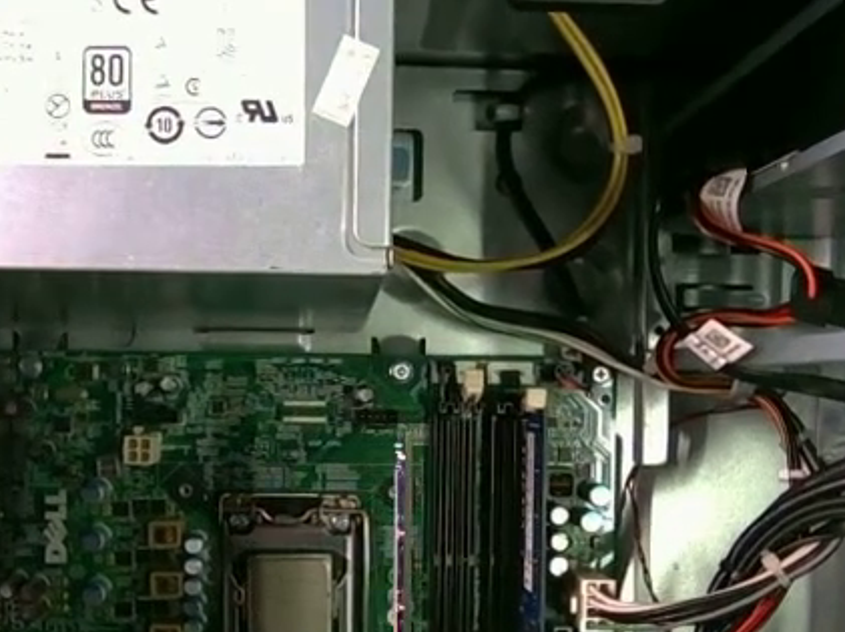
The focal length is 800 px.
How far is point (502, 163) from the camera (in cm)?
29.5
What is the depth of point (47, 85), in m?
0.141
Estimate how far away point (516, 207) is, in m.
0.297
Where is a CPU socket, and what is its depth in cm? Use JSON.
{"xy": [296, 548], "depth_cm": 28.2}
